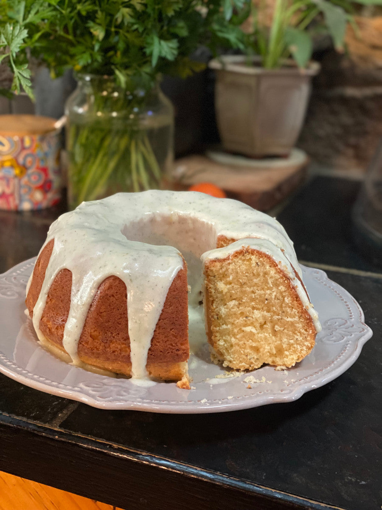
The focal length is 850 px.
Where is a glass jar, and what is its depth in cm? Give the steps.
Pixel: (116, 138)
Endpoints: (101, 198), (128, 91)
Span in pixels = √((128 - 101)² + (198 - 91)²) = 110 px
Real span ≈ 13.6 cm
Distance = focal length × real span / span in pixels = 850 × 13.6 / 110 = 105.1 cm
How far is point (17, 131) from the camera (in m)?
1.09
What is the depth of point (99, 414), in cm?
68.8
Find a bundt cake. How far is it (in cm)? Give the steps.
Pixel: (147, 286)
Endpoints: (31, 278), (306, 294)
Span in pixels = √((306 - 31)² + (294 - 278)²) = 275 px
Real span ≈ 23.5 cm
Distance = focal length × real span / span in pixels = 850 × 23.5 / 275 = 72.6 cm
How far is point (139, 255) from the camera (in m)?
0.70
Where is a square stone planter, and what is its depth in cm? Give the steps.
Pixel: (259, 105)
Endpoints: (227, 56), (289, 151)
Span in pixels = √((289 - 227)² + (151 - 56)²) = 113 px
Real span ≈ 18.1 cm
Distance = focal length × real span / span in pixels = 850 × 18.1 / 113 = 136.2 cm
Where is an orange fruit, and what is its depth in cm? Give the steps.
Pixel: (208, 189)
Endpoints: (190, 186), (226, 194)
Span in pixels = √((226 - 190)² + (194 - 186)²) = 37 px
Real span ≈ 4.9 cm
Distance = focal length × real span / span in pixels = 850 × 4.9 / 37 = 112.6 cm
